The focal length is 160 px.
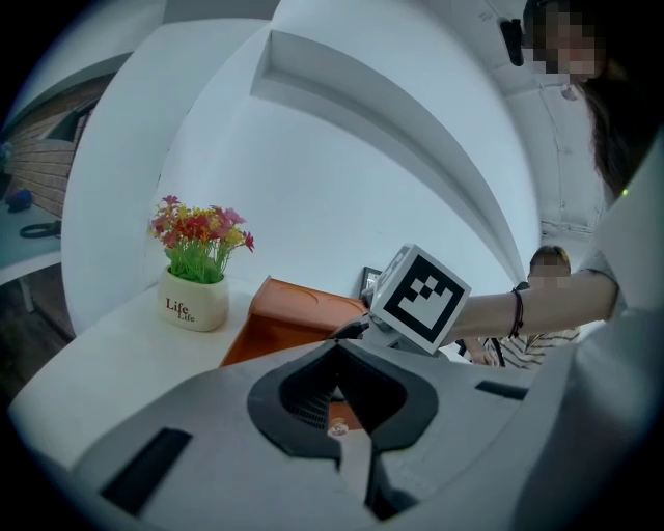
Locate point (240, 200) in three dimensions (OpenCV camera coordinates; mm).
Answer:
(-265, -183, 396)

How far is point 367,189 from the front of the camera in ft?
1.694

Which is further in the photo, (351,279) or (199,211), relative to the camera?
(351,279)

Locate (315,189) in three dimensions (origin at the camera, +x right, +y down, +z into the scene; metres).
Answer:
(-0.051, -0.234, 0.461)

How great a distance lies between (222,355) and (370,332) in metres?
0.208

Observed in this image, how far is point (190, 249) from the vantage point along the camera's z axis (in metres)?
0.174

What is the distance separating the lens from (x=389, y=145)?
50.4cm

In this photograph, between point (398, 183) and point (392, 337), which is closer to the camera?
point (392, 337)

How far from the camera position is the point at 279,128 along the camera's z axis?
379 millimetres

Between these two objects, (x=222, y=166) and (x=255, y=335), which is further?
(x=222, y=166)

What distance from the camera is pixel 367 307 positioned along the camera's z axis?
0.178 m

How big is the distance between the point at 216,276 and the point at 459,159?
36.44 inches

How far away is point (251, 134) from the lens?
1.173 feet

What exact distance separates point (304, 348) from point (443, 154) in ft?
2.800

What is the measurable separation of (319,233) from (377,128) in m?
0.471

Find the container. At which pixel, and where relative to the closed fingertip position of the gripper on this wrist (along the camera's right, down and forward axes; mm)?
[280,325], offset (-84, 37, 106)

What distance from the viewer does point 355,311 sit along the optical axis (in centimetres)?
33.2

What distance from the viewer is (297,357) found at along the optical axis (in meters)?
0.078
